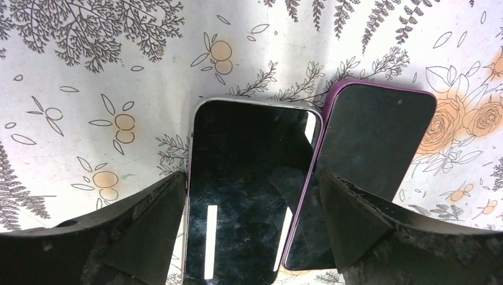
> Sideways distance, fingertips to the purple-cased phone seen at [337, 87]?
right 4.7 centimetres
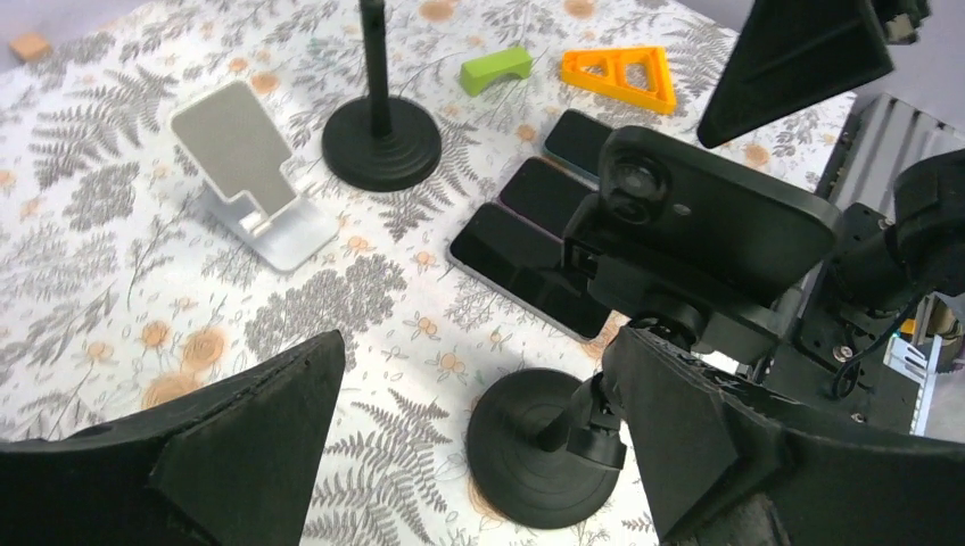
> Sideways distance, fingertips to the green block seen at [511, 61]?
right 3.0 centimetres
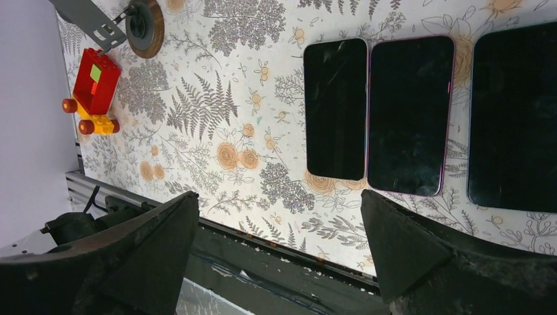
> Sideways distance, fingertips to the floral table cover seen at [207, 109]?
left 10.6 centimetres
